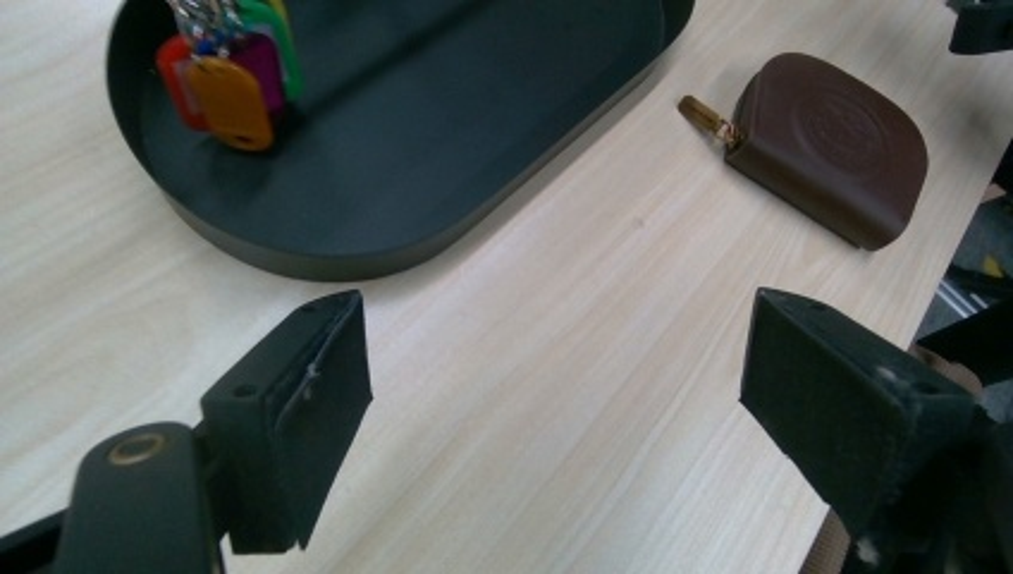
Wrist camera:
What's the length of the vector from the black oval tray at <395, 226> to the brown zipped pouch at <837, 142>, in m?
Around 0.232 m, point to point.

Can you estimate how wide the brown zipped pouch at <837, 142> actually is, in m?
Approximately 0.106 m.

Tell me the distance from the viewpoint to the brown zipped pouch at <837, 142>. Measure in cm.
The brown zipped pouch at <837, 142> sits about 27.1 cm away.

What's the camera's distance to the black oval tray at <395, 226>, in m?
Maybe 0.220 m.

